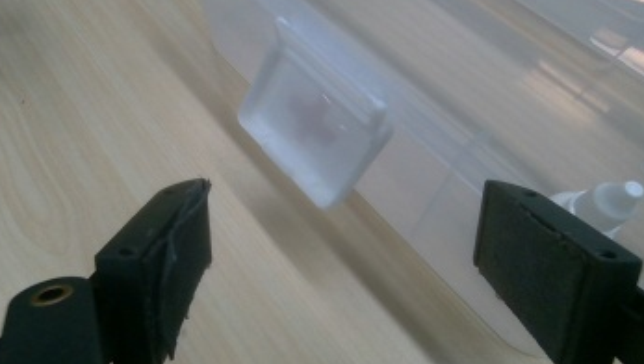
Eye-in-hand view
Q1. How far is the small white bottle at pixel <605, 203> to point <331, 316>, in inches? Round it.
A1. 5

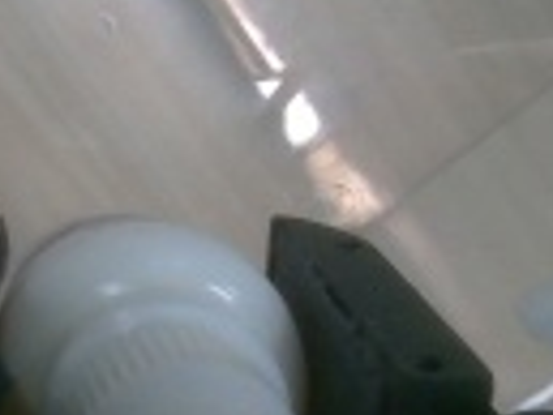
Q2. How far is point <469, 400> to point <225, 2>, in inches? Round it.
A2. 6

